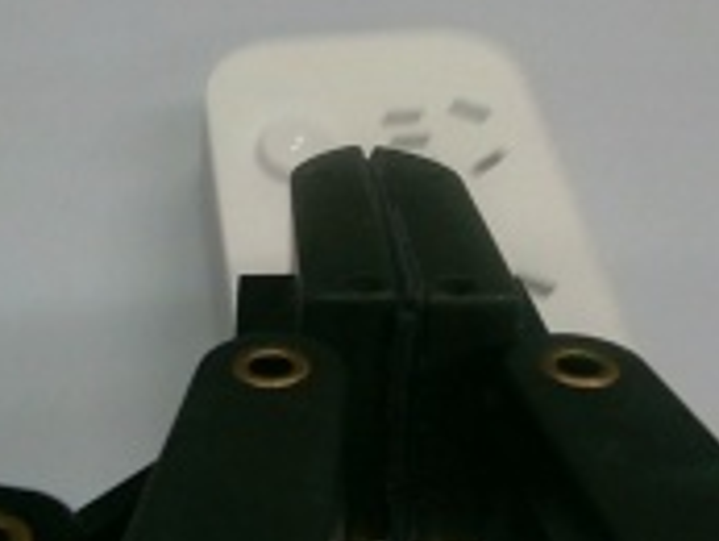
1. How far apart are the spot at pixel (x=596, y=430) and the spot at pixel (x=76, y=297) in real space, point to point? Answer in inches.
Approximately 5.5 inches.
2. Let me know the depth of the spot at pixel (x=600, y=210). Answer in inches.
Approximately 8.5 inches.
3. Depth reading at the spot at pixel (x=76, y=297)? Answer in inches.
Approximately 7.3 inches.
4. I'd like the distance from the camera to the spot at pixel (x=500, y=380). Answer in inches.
Approximately 3.1 inches.
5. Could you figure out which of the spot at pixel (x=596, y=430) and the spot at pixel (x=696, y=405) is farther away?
The spot at pixel (x=696, y=405).
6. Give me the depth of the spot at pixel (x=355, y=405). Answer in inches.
Approximately 3.2 inches.
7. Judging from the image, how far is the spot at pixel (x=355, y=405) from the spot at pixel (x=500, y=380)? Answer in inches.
Approximately 0.5 inches.
